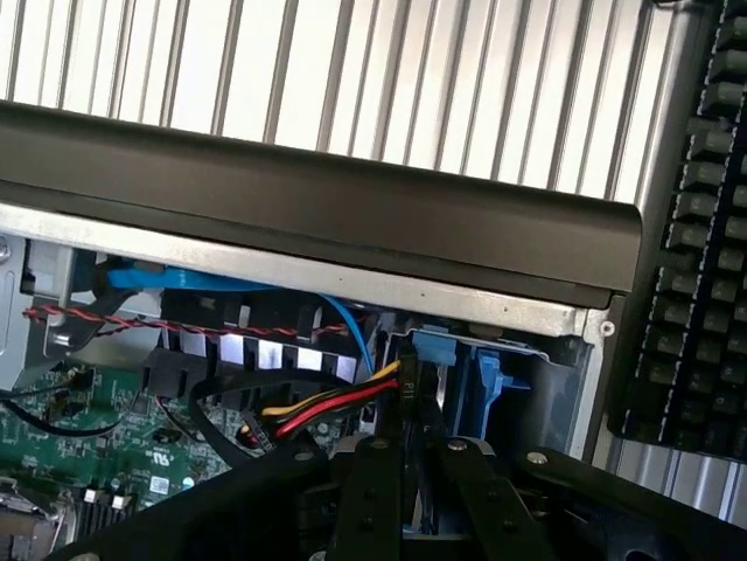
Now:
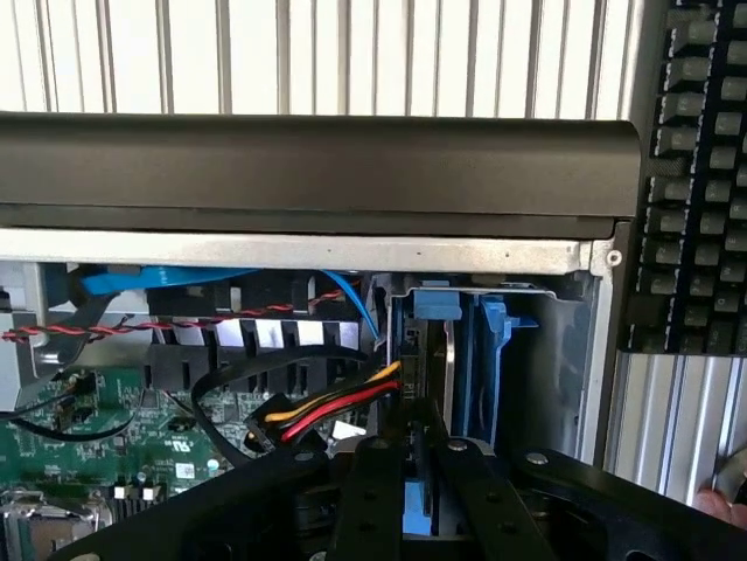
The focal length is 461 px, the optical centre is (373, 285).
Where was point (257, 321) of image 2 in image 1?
[260, 342]
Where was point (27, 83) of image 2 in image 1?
[96, 95]
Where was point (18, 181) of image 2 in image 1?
[73, 173]
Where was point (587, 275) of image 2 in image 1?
[581, 342]
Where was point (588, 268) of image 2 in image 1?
[582, 334]
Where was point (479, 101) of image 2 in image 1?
[504, 172]
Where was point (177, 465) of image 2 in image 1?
[153, 478]
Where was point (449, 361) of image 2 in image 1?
[439, 406]
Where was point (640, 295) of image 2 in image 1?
[638, 381]
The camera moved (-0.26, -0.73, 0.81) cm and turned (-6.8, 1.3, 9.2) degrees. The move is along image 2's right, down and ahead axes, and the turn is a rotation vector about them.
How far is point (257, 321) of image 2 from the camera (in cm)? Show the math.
In image 1: (260, 342)
Lens distortion: small
Without the rotation = (260, 342) rotated by (6.8, -1.3, -9.2) degrees = (256, 305)
Shift in y = 305 − 321 = -16 px
Pixels from centre = 305 − 285 = 20 px
Depth = (focal length × move down − pixels from centre × move ahead) / shift = (461 × (-0.73) − 20 × 0.81) / (-16) = (-336.53 − 16.2) / (-16) = -352.73 / (-16) = 22.0 cm
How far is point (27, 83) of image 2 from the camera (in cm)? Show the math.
In image 1: (96, 95)
Lens distortion: small
Without the rotation = (96, 95) rotated by (6.8, -1.3, -9.2) degrees = (33, 76)
Shift in y = 76 − 83 = -7 px, too small to triangulate
Depth ≈ 31.1 cm
